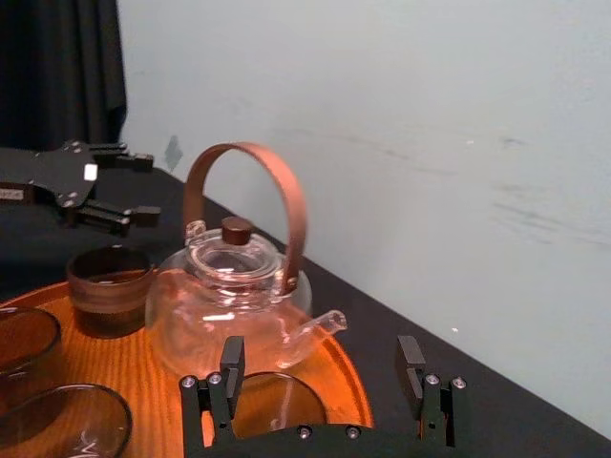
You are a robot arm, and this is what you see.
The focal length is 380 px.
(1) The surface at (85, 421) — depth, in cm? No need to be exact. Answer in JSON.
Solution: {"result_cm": 22}
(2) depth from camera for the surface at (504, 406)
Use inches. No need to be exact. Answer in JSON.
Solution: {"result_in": 13}
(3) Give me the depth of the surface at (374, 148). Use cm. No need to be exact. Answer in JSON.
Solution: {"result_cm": 45}
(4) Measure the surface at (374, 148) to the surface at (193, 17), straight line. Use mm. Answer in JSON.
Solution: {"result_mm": 445}
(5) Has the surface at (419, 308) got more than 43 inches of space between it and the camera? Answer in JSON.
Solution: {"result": false}
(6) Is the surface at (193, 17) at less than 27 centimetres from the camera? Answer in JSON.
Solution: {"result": false}
